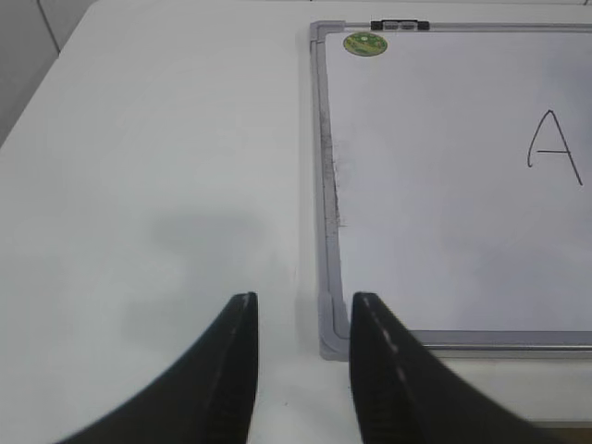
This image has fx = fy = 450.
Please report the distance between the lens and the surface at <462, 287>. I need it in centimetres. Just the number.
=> 35.6
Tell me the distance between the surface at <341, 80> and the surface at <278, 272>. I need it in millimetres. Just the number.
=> 267
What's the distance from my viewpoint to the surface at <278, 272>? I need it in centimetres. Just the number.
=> 36.7
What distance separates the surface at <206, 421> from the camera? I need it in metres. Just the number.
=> 0.065
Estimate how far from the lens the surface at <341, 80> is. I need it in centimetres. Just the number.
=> 53.0
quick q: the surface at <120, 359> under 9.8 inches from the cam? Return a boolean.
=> False
